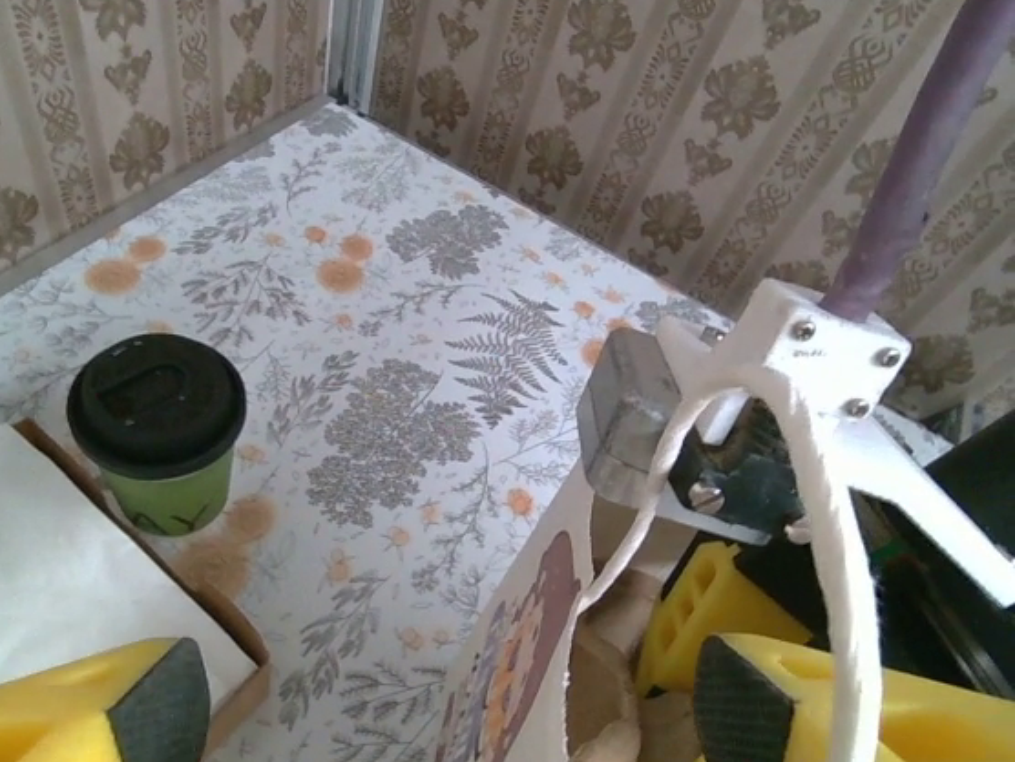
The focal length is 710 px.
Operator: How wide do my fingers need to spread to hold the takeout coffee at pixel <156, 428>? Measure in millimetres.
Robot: 84 millimetres
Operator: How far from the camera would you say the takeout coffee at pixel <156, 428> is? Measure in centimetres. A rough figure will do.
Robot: 35 centimetres
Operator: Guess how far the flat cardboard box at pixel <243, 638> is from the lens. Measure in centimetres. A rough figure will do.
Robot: 37 centimetres
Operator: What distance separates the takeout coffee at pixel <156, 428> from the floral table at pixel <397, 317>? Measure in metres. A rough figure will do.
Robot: 0.28 metres
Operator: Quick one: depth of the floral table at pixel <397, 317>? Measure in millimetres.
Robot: 598 millimetres
